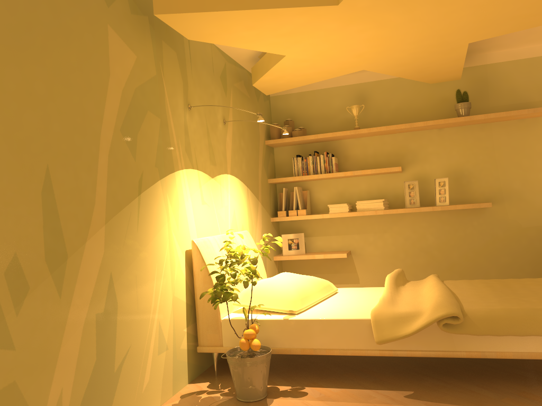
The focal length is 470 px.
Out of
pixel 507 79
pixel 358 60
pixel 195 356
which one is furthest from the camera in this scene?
pixel 507 79

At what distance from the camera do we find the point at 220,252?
129 inches

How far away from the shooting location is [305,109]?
5.02 m

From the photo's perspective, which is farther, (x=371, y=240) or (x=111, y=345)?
(x=371, y=240)

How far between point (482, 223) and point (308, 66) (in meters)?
2.31

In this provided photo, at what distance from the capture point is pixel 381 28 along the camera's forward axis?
300 centimetres

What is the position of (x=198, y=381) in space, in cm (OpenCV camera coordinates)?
(-46, 113, 295)

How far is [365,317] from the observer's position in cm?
271

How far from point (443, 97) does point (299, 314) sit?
9.43 ft

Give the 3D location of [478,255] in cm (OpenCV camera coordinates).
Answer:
(200, 51, 452)

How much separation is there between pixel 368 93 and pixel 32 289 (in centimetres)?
387

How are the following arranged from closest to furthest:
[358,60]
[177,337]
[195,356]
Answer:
1. [177,337]
2. [195,356]
3. [358,60]

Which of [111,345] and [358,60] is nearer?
[111,345]

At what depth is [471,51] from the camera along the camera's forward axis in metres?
4.38

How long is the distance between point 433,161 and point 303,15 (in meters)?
2.50

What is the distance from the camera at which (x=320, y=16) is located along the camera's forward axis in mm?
2748

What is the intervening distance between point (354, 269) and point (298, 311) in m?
2.08

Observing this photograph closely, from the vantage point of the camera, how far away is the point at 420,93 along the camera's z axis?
4679 millimetres

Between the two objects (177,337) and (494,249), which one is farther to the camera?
(494,249)

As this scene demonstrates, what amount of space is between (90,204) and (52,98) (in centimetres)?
50

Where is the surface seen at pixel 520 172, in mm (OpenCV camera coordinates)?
(2347, -286, 4415)

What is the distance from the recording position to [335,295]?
136 inches

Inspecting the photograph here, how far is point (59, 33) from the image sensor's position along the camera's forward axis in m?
2.06
